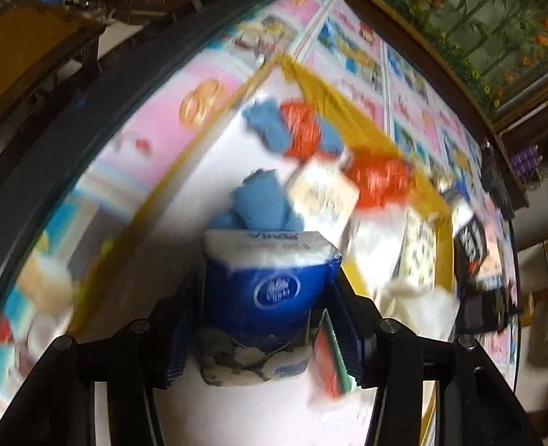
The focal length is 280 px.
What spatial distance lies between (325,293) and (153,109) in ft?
0.50

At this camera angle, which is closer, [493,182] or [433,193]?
[433,193]

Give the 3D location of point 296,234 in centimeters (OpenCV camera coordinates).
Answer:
(1.0, 0.5, 12.1)

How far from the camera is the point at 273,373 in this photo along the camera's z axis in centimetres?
12.4

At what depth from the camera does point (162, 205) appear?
14.3cm

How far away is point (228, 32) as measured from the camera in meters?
0.23

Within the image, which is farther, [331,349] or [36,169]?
[331,349]

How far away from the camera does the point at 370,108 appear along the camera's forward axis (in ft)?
1.03

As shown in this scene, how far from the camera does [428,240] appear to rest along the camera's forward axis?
0.23 metres

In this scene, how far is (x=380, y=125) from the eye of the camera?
12.22 inches

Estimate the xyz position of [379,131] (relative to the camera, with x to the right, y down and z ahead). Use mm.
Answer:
(90, -76, 214)

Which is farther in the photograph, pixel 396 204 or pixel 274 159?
pixel 396 204

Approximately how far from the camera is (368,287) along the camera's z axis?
0.18 metres

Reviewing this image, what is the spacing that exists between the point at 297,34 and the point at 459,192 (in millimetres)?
279

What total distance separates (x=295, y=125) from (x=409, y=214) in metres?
0.13

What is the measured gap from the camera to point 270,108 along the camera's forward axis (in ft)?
0.60

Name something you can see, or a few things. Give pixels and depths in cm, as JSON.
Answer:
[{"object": "blue tissue pack", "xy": [268, 289], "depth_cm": 10.6}, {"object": "yellow-rimmed tray", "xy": [351, 109], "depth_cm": 20.5}]

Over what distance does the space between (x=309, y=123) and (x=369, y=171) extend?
0.197ft
